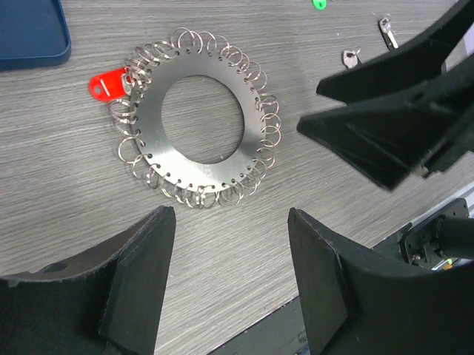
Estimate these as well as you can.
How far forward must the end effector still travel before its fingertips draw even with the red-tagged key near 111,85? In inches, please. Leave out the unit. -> 5.2
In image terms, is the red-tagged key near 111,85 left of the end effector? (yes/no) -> Yes.
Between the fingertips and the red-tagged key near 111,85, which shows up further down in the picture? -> The fingertips.
